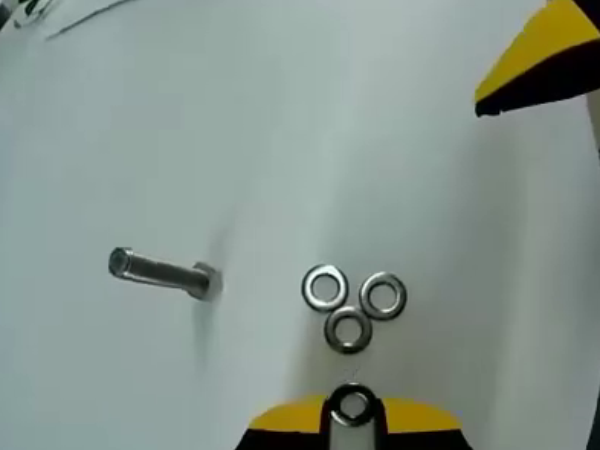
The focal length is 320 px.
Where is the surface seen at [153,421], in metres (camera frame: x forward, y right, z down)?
(0.131, -0.079, 0.096)

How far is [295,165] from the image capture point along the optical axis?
151mm

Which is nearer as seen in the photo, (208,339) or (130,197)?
(208,339)

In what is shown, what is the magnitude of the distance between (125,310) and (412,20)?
0.780 ft

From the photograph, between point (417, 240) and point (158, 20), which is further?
point (158, 20)

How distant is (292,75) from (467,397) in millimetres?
183

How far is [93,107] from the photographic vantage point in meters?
0.197

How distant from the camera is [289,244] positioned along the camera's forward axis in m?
0.141

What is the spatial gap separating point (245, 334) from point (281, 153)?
0.281ft

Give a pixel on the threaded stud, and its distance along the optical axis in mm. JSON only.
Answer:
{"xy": [162, 273], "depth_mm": 106}

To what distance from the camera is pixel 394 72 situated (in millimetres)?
158

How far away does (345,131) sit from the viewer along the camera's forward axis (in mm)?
152

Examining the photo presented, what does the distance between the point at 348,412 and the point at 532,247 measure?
0.112 metres

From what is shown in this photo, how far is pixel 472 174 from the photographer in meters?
0.135

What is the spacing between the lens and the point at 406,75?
0.156m

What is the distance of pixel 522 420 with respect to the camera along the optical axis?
3.95 inches

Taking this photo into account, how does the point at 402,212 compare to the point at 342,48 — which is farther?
the point at 342,48

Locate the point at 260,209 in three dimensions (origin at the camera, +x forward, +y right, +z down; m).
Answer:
(0.148, -0.018, -0.007)
